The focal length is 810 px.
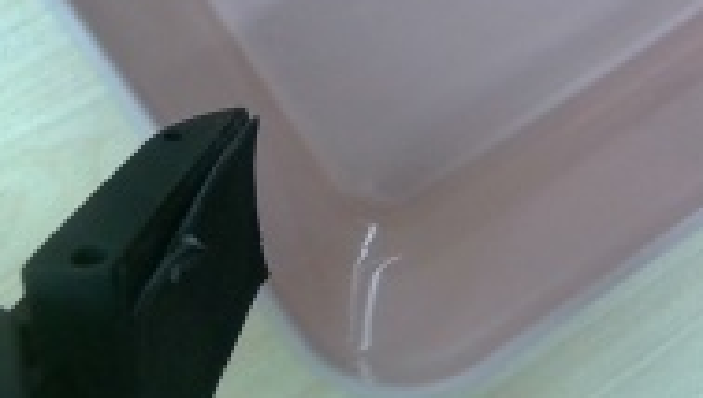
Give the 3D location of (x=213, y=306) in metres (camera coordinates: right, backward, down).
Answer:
(-0.014, -0.089, 0.011)

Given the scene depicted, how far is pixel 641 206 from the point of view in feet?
0.539

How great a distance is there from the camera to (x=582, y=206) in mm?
186

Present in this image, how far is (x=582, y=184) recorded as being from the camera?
0.200 m

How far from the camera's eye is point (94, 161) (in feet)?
0.886

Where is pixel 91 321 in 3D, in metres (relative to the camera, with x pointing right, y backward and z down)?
(-0.021, -0.071, 0.010)

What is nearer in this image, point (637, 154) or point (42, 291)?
point (42, 291)

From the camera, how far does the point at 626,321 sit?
0.940ft

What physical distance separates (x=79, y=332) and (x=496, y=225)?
151 mm

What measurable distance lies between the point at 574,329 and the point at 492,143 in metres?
0.075

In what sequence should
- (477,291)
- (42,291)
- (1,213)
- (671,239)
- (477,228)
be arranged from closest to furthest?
(42,291), (671,239), (477,291), (477,228), (1,213)

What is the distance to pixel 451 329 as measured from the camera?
167 mm

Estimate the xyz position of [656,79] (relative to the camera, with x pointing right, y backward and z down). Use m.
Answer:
(0.098, -0.249, -0.038)

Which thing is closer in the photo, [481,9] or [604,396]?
[481,9]

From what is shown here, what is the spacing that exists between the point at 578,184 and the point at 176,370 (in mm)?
143

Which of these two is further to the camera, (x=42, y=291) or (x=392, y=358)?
(x=392, y=358)

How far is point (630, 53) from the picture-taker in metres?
0.264

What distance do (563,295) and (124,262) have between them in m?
0.097

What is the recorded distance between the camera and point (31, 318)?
71 millimetres

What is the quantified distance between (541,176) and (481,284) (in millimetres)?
58

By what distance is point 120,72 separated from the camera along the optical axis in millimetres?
141

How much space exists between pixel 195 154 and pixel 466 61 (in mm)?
190

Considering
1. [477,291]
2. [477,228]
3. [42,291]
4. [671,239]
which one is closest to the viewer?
[42,291]
